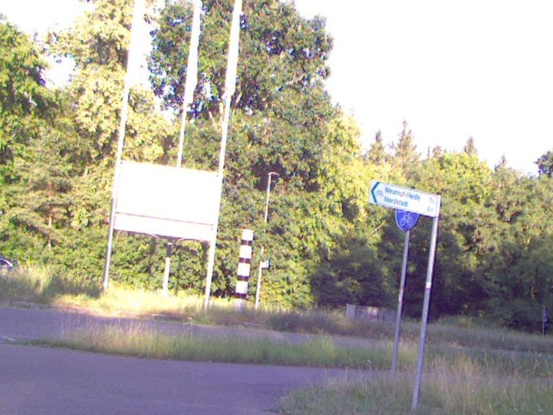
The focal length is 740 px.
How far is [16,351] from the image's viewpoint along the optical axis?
1162 centimetres

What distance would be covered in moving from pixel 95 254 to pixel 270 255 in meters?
11.1

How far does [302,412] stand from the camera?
25.8 feet

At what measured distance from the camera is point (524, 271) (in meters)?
61.7

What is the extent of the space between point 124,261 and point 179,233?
877 inches

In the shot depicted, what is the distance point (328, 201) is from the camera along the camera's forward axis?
5430cm

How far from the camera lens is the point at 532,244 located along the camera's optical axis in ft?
204

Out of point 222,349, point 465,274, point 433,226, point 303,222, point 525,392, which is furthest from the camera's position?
point 465,274

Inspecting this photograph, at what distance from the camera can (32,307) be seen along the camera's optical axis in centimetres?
2031

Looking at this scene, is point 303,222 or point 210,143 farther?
point 303,222

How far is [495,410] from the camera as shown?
28.2 feet

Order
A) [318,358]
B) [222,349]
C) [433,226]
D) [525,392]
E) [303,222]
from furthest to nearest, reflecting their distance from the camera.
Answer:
[303,222], [318,358], [222,349], [525,392], [433,226]

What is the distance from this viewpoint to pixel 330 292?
50.9 metres

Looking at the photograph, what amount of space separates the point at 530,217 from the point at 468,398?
58.0m

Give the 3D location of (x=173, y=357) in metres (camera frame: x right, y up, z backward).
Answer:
(-1.76, -2.48, -12.62)

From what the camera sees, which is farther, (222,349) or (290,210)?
(290,210)

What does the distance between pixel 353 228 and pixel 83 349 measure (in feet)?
165

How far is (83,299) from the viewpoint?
21.4m

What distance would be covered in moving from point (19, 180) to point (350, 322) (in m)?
31.4

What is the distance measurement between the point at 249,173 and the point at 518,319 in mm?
28220

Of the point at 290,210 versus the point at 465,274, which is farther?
the point at 465,274

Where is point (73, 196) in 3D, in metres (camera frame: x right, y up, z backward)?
(-12.31, 0.55, -46.00)

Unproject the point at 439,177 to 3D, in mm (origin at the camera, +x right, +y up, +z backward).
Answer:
(16316, 2806, -74356)
